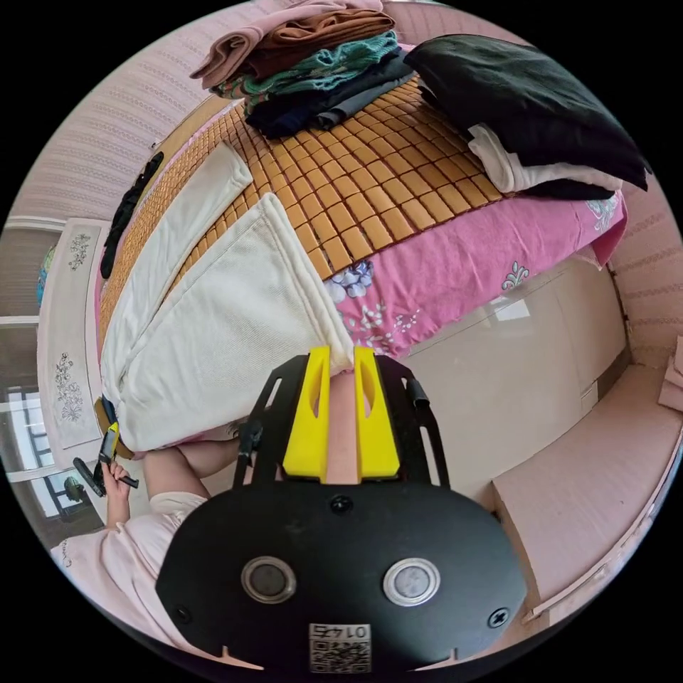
What distance is the surface at column 444, row 189 from the camera at? In centimetres, please.
Answer:
20.5
Can you tell if the surface at column 357, row 331 is more than 40 cm away from the camera? Write 1 for yes and 0 for no.
Answer:
0
I need to know which of the surface at column 342, row 167 and the surface at column 272, row 183 is farther from the camera.
Answer:
surface at column 272, row 183
